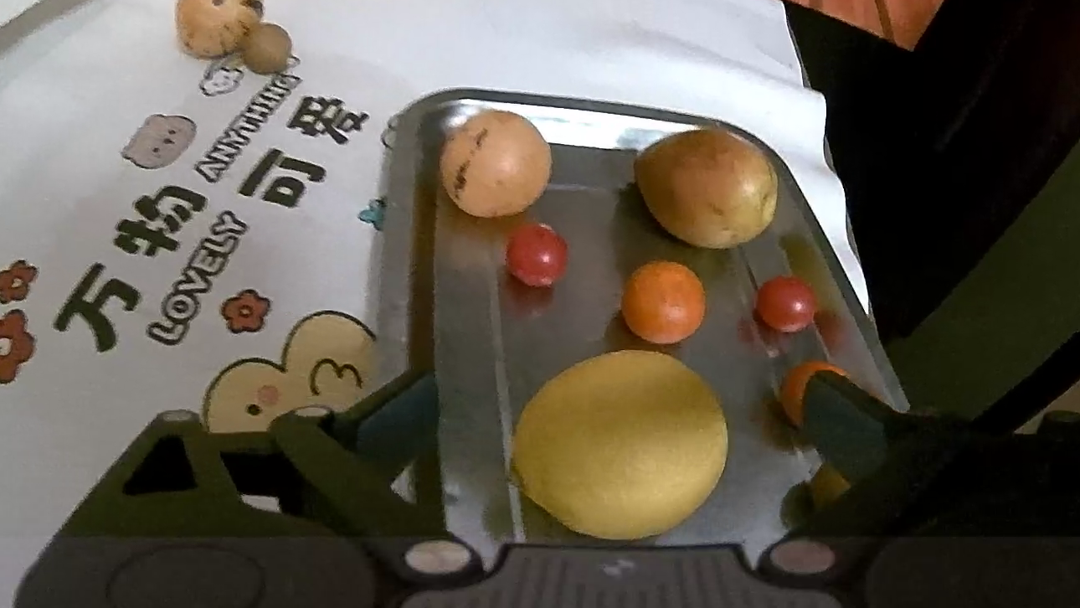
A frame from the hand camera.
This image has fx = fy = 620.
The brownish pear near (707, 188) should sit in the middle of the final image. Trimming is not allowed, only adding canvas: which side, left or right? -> Right
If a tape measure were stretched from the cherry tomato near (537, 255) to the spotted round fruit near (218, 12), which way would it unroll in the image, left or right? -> Left
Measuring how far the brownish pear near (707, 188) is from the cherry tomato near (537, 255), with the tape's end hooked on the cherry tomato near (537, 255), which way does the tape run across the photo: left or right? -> Right
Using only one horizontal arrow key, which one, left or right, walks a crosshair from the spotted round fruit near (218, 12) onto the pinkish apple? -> Right
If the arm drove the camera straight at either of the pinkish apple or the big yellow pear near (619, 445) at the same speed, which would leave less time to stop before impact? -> The big yellow pear
